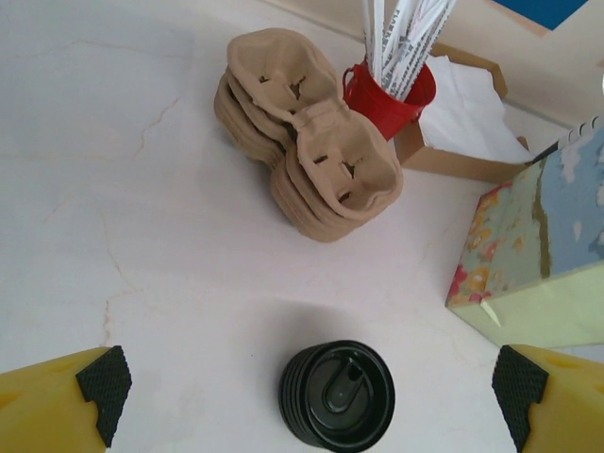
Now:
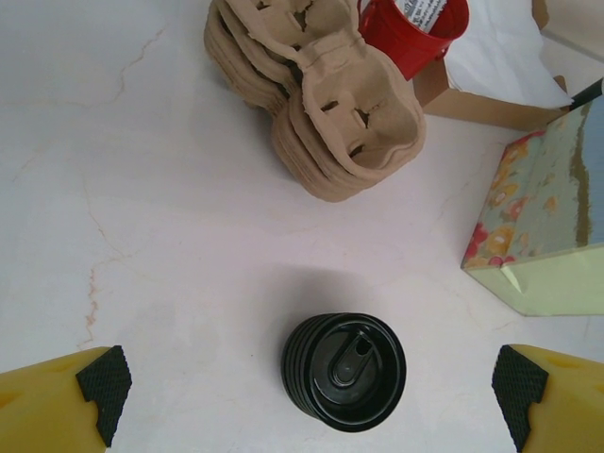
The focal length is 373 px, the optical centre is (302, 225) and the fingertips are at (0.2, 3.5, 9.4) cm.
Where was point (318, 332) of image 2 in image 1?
[311, 358]
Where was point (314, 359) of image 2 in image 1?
[308, 385]
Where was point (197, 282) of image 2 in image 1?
[201, 315]
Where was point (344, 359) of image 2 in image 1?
[337, 385]
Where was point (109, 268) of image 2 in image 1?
[123, 300]
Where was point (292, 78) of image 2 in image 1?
[288, 137]
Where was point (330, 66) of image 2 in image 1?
[320, 127]
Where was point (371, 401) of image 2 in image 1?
[364, 425]
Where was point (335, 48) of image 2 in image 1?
[324, 113]
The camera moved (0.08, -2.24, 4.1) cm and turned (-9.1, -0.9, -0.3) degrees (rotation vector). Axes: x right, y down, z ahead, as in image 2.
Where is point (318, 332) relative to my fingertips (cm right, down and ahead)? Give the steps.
Same point in image 1: (311, 358)
Lens distortion: small
Without the rotation = (311, 358) rotated by (9.1, 0.9, 0.3) degrees = (316, 294)
Parallax in y = 294 - 332 = -38 px
Pixels from centre = 294 - 225 = 69 px
Depth = (focal length × move down - pixels from centre × move ahead) / parallax = (373 × (-2.24) - 69 × 4.1) / (-38) = (-835.52 - 282.9) / (-38) = -1118.42 / (-38) = 29.4 cm
Right of the camera = (x - centre x) × depth / focal length = (318 - 302) × 29.4 / 373 = 1.3 cm
Down from the camera = (y - centre y) × depth / focal length = (332 - 225) × 29.4 / 373 = 8.4 cm
From the fingertips = (right, down, depth) - fingertips = (1.3, 8.4, 29.4) - (0.2, 3.5, 9.4) = (1.1, 4.9, 20.0) cm
Between the fingers? no
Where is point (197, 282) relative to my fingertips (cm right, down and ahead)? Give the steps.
Same point in image 1: (201, 315)
Lens distortion: small
Without the rotation = (201, 315) rotated by (9.1, 0.9, 0.3) degrees = (209, 253)
Parallax in y = 253 - 282 = -29 px
Pixels from centre = 253 - 225 = 28 px
Depth = (focal length × move down - pixels from centre × move ahead) / parallax = (373 × (-2.24) - 28 × 4.1) / (-29) = (-835.52 - 114.8) / (-29) = -950.32 / (-29) = 32.8 cm
Right of the camera = (x - centre x) × depth / focal length = (197 - 302) × 32.8 / 373 = -9.2 cm
Down from the camera = (y - centre y) × depth / focal length = (282 - 225) × 32.8 / 373 = 5.0 cm
From the fingertips = (right, down, depth) - fingertips = (-9.2, 5.0, 32.8) - (0.2, 3.5, 9.4) = (-9.4, 1.5, 23.4) cm
Between the fingers? no
